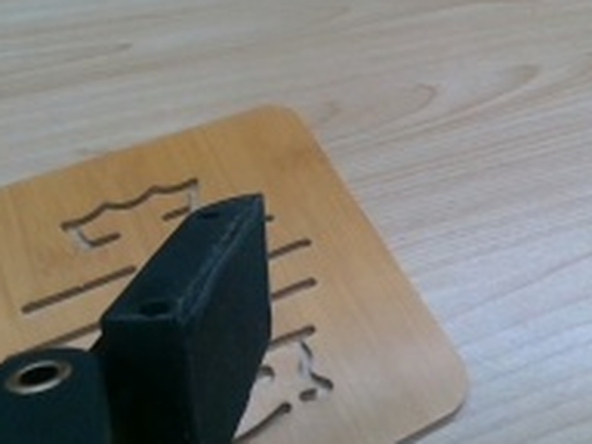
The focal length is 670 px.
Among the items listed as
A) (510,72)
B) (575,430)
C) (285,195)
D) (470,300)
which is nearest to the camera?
(575,430)

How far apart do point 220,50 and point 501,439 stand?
193mm

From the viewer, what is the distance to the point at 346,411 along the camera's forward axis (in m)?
0.191

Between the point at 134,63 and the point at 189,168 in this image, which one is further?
the point at 134,63

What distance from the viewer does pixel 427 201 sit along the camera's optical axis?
240 millimetres

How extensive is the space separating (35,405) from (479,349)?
6.32 inches

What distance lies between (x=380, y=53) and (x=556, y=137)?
0.084 metres

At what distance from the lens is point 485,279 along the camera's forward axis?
8.63 inches

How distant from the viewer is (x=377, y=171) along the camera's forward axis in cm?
24.9

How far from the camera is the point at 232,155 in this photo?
0.251 metres

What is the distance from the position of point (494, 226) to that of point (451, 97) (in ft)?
0.221

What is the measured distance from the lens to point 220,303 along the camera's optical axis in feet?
0.273

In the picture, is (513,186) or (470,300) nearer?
(470,300)

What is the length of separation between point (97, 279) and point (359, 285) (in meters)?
0.082

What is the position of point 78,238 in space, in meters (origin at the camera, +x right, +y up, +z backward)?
(-0.070, -0.005, -0.231)

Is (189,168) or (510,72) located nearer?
(189,168)

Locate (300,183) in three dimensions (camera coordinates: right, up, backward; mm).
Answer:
(3, 14, -243)

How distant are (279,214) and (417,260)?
0.165 ft

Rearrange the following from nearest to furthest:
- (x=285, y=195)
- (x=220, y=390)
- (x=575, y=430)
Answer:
(x=220, y=390), (x=575, y=430), (x=285, y=195)

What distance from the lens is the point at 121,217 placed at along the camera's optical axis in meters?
0.236

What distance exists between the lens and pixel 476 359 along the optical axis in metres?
0.202

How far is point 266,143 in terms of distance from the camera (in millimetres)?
254

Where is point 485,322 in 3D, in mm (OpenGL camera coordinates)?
(61, -32, -210)
